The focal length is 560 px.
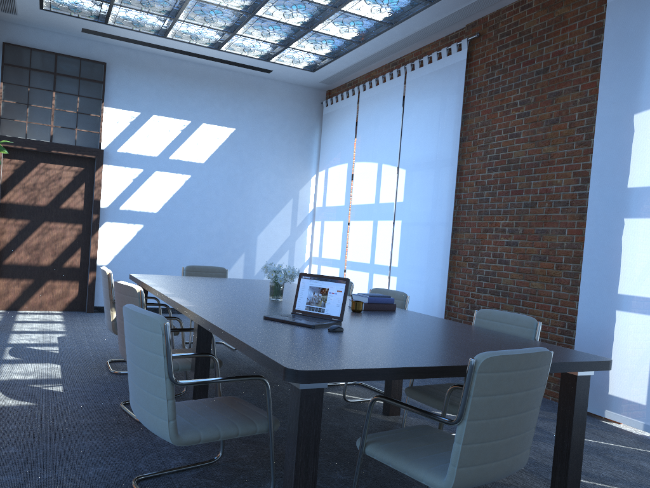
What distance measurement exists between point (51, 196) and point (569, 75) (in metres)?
6.96

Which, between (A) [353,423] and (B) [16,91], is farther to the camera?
(B) [16,91]

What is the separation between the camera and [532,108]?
18.5ft

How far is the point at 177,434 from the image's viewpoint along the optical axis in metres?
2.45

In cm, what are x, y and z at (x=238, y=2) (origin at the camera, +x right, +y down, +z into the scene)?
(-100, -307, 654)

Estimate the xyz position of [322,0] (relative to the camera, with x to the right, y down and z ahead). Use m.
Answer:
(-0.03, -2.99, 6.32)

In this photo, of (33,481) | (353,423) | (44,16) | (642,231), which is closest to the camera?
(33,481)

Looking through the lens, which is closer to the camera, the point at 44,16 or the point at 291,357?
the point at 291,357

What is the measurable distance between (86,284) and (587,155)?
22.9 feet

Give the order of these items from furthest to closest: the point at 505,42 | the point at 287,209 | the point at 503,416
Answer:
the point at 287,209, the point at 505,42, the point at 503,416

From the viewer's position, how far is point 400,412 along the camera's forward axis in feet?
14.7

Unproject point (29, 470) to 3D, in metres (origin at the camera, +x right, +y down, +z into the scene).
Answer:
(-1.53, 1.05, 2.90)

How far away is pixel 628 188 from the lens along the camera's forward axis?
181 inches

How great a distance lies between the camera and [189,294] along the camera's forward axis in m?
4.42

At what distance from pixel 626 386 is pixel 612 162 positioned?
185cm

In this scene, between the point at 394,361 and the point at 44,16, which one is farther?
the point at 44,16

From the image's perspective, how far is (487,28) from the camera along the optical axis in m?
6.30

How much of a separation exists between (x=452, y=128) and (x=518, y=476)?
4.39 metres

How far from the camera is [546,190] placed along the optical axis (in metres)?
5.44

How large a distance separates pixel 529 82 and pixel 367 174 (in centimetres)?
306

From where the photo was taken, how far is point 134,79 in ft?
28.0

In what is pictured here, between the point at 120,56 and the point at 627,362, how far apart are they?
7784mm

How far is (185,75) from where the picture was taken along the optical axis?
8861mm
